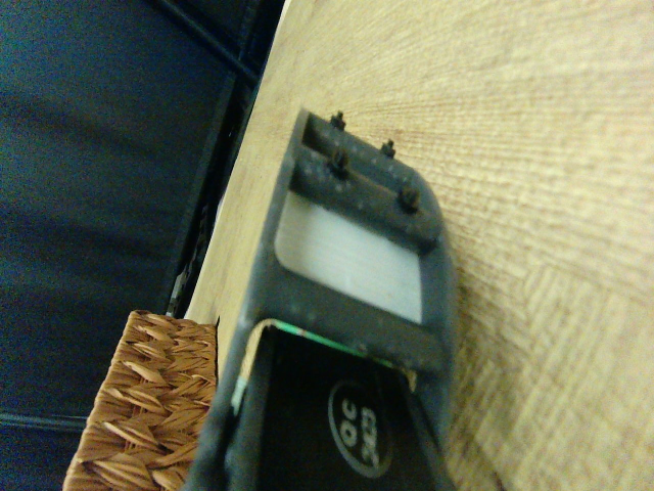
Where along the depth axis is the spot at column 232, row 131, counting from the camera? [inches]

21.4 inches.

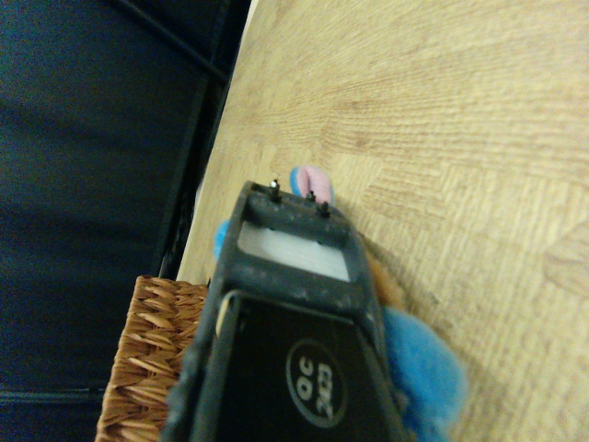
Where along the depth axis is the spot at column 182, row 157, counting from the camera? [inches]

22.2 inches.

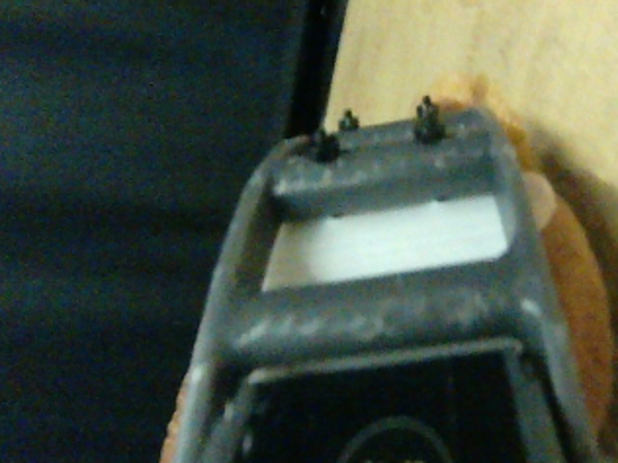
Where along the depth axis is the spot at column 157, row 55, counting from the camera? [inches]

21.3 inches.

